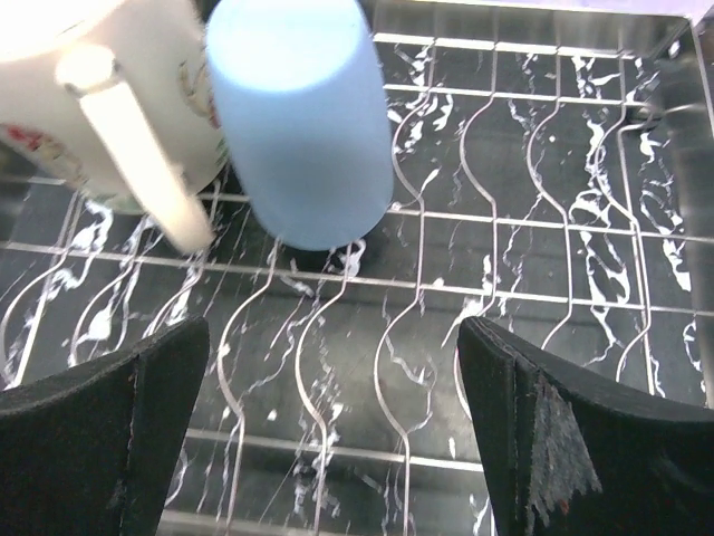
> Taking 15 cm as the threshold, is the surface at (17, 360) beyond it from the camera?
yes
